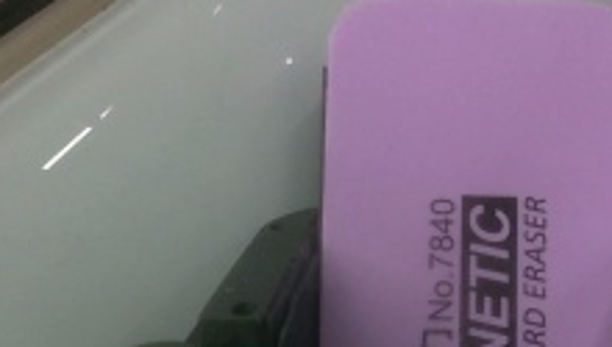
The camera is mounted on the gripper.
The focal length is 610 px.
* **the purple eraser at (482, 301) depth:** 74 mm
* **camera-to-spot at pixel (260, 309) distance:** 66 mm
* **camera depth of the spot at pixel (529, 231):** 75 mm
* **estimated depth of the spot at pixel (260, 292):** 71 mm
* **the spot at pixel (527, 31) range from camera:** 80 mm
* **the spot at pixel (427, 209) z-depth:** 77 mm
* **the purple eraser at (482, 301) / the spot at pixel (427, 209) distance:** 14 mm
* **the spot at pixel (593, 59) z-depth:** 79 mm
